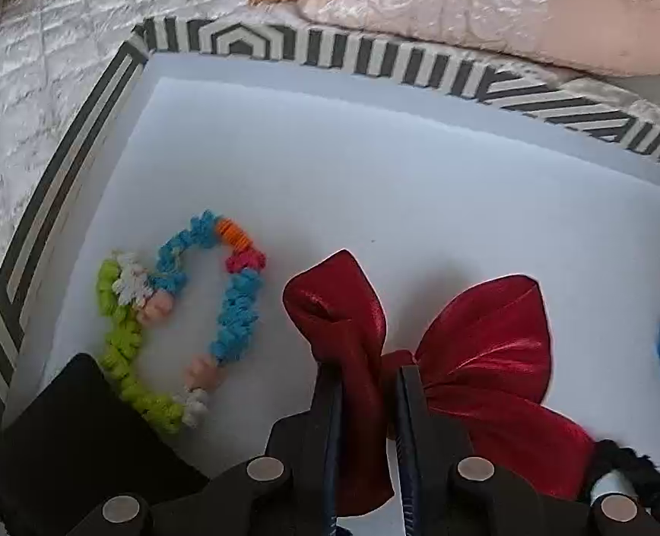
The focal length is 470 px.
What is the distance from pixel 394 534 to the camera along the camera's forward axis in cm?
12.6

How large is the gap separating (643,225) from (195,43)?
8.70 inches

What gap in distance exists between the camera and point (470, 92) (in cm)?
18.2

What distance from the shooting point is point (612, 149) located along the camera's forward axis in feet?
0.62

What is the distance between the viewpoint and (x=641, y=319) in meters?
0.17

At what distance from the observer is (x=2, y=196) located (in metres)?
0.17

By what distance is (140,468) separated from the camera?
0.350ft

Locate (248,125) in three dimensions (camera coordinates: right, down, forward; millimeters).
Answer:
(-34, -59, 187)

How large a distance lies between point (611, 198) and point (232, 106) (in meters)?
0.18

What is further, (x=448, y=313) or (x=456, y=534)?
(x=448, y=313)

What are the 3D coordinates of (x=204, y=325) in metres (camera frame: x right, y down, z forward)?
(-0.041, 0.019, 0.148)

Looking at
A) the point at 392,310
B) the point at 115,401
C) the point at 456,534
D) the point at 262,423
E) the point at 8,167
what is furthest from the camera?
the point at 8,167

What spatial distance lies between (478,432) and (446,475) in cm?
4.9

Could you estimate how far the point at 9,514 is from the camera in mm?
93

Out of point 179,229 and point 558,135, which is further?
point 558,135

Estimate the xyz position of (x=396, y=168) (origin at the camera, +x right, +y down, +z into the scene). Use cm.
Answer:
(2.6, -4.0, 18.5)

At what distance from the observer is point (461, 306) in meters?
0.14

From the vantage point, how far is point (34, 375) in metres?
0.13

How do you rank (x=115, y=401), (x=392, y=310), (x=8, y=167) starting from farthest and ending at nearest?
(x=8, y=167) > (x=392, y=310) > (x=115, y=401)

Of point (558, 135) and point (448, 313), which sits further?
point (558, 135)

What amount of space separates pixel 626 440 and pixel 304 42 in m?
0.20

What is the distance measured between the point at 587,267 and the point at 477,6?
0.14m

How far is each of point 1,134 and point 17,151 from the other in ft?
0.07
